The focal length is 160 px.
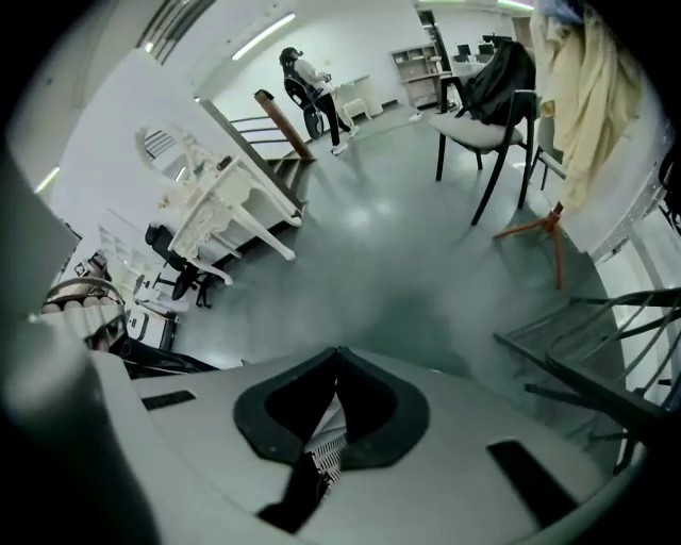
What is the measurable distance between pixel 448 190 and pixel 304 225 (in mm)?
1159

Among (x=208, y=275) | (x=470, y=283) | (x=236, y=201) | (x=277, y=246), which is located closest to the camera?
(x=470, y=283)

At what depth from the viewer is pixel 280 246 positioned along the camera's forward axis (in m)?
1.157

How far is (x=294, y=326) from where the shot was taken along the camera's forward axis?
3.121 ft

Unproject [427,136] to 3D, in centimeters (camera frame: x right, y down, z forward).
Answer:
(89.3, -136.4, 123.6)

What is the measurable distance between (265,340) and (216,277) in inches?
59.70

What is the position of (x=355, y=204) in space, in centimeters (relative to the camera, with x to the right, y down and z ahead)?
(12.7, -51.3, 120.1)

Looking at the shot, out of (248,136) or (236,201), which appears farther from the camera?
(248,136)

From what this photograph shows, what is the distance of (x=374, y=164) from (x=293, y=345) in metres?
1.670

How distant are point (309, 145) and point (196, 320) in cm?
375.8

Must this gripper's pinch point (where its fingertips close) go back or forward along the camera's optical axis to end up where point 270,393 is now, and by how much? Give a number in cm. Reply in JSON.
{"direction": "back", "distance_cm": 5.2}

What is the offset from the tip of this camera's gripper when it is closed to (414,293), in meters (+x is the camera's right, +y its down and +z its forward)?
(0.358, 0.055, 0.602)

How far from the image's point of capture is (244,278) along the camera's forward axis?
1513 millimetres

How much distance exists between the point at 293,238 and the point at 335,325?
89.4 centimetres

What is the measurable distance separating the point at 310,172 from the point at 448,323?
7.384 ft

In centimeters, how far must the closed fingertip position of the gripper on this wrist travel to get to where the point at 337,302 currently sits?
78.6

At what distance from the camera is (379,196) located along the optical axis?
112.3cm

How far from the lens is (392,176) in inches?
45.89

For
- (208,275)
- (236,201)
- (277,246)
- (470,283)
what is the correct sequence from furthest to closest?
1. (208,275)
2. (277,246)
3. (236,201)
4. (470,283)

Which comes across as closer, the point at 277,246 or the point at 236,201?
the point at 236,201

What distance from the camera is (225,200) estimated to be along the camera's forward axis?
2.537 feet

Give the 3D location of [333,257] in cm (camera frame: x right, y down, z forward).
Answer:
(-4.1, -8.8, 105.7)

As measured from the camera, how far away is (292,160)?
2.181m

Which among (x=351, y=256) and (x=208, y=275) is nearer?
(x=351, y=256)

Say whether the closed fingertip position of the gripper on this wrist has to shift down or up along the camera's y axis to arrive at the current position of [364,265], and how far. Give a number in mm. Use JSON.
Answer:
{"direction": "up", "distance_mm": 80}

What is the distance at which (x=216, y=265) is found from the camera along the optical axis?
190.7 cm

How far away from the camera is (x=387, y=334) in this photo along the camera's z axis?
68.3 cm
